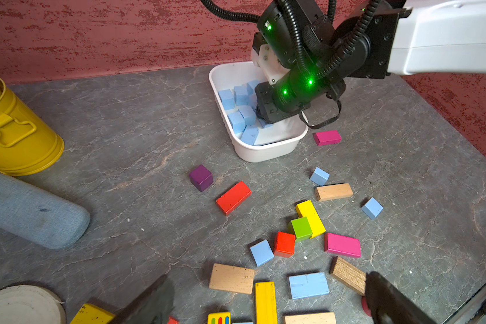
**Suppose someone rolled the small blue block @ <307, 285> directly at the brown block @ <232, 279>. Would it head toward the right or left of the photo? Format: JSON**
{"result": "left"}

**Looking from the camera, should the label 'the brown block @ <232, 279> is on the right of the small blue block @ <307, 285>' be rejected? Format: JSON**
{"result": "yes"}

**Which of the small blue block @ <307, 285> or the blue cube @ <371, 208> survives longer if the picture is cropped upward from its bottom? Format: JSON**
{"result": "the blue cube"}

